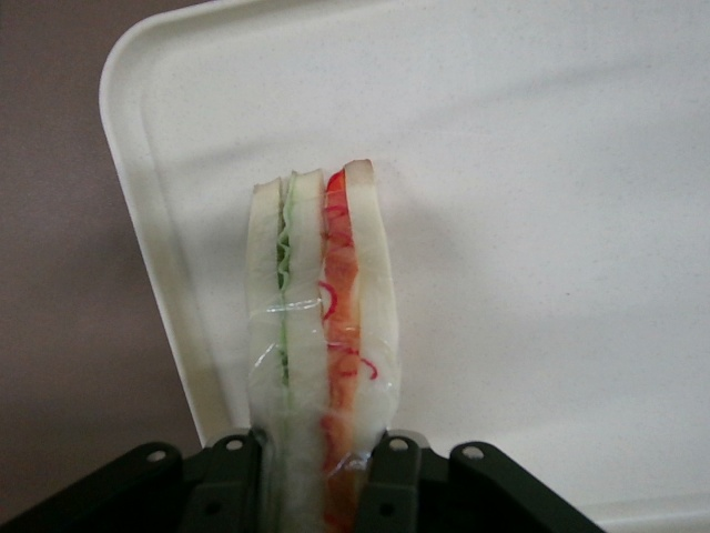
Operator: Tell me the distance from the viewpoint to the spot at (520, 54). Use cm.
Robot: 16.7
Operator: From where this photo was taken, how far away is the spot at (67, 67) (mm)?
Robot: 180
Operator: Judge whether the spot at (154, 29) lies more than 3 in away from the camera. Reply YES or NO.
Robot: YES
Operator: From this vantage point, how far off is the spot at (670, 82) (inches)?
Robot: 6.5
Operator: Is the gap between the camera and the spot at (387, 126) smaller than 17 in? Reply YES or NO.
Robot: YES
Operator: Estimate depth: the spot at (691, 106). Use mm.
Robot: 168
